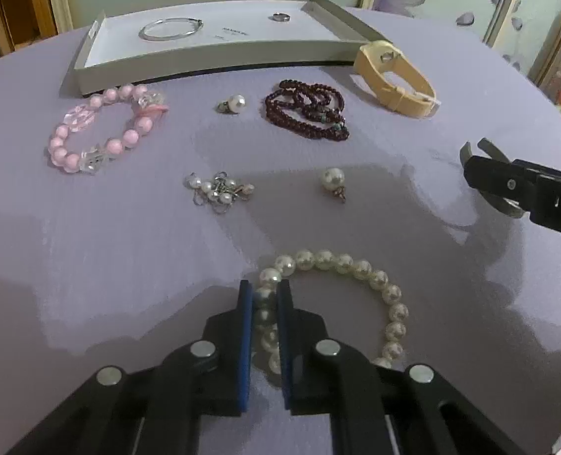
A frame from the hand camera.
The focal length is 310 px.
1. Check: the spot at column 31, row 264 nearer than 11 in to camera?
Yes
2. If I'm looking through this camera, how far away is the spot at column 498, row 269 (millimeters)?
From the viewpoint of this photo, the spot at column 498, row 269 is 156 mm away.
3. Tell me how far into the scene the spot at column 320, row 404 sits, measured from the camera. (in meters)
Relative to the camera, the spot at column 320, row 404 sits at a depth of 0.064 m.
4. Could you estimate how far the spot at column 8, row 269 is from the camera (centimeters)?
In this image, the depth of the spot at column 8, row 269 is roughly 11.2 cm.
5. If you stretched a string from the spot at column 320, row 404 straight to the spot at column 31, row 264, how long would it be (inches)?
Measured in 3D, the distance from the spot at column 320, row 404 to the spot at column 31, row 264 is 5.9 in.
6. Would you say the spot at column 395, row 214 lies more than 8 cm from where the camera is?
Yes
